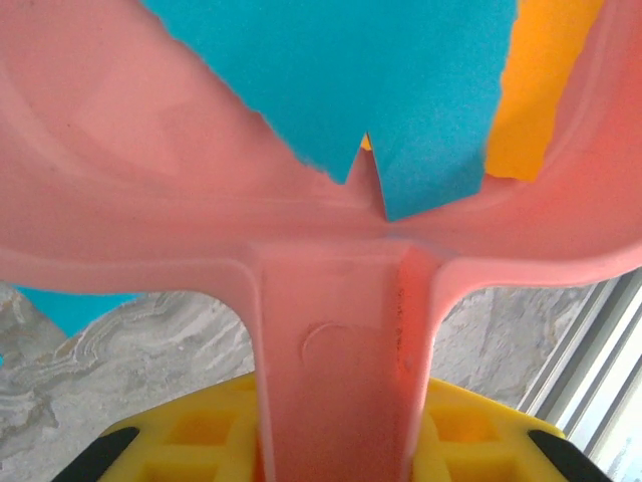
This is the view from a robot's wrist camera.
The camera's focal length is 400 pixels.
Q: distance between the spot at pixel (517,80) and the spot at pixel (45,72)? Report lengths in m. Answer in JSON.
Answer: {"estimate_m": 0.094}
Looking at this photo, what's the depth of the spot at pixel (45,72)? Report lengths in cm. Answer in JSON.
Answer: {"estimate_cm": 7.5}
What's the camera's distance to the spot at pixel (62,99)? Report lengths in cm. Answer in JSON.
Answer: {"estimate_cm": 7.7}
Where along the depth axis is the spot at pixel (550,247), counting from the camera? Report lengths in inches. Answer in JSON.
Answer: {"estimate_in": 2.6}
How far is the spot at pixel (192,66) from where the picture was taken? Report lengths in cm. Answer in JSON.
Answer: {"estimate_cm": 8.0}
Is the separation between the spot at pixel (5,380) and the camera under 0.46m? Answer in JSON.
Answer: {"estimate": true}
